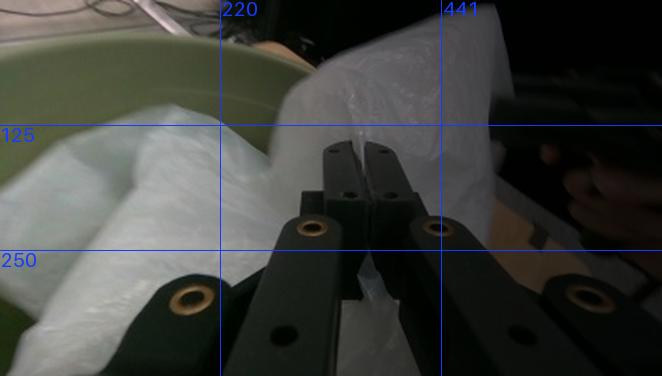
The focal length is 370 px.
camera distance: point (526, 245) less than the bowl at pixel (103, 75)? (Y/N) N
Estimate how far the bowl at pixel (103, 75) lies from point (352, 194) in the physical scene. 6.5 inches
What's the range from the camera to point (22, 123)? 6.5 inches
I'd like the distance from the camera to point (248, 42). 68.7 inches
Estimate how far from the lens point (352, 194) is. 3.6 inches
